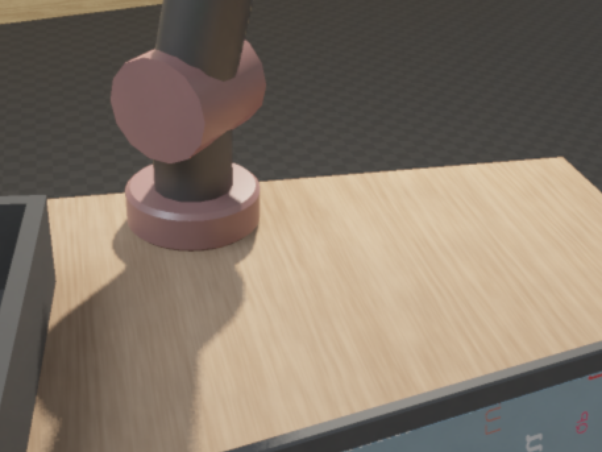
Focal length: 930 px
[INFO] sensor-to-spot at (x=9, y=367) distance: 0.53 metres.
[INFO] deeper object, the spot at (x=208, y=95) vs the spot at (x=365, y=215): The spot at (x=365, y=215).
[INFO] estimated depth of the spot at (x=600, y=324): 0.70 metres.
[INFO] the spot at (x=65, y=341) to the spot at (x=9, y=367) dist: 0.14 metres.
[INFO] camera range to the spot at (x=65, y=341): 0.67 metres.
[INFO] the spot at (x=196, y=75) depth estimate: 0.71 metres.
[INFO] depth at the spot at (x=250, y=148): 2.89 metres.
